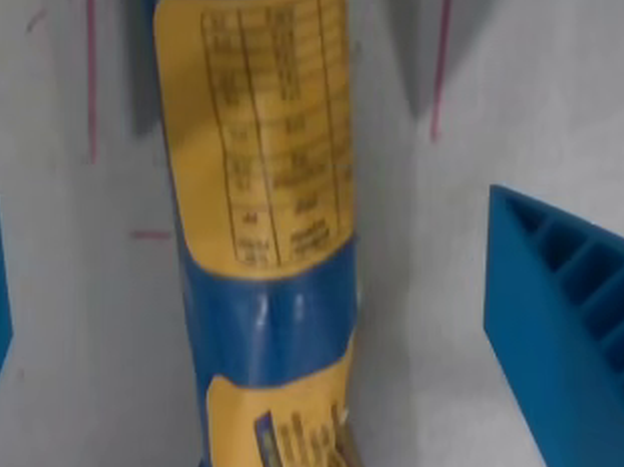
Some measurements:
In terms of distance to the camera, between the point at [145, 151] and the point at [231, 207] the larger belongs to the point at [145, 151].
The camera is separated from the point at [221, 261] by 0.20 m.
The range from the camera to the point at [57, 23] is 0.21 m.
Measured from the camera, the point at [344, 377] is 0.22 m away.
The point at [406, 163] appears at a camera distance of 0.23 m.
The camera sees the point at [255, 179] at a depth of 0.19 m.
